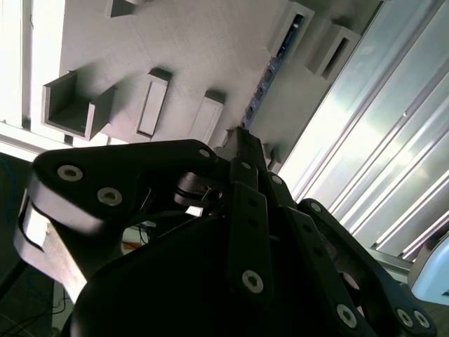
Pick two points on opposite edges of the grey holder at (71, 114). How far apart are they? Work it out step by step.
Actual size ≈ 5.2 cm
Edges: (43, 91), (108, 118)
Apparent size = sqrt((108 - 43)^2 + (118 - 91)^2) = 70 px
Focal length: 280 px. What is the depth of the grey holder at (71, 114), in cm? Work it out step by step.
Distance = focal length * actual size / apparent size = 280 * 5.2 / 70 = 20.8 cm
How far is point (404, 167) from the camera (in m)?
0.268
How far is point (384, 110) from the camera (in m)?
0.238
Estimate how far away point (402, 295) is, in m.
0.091
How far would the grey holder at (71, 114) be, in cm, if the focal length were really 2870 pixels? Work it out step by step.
Distance = focal length * actual size / apparent size = 2870 * 5.2 / 70 = 213.2 cm
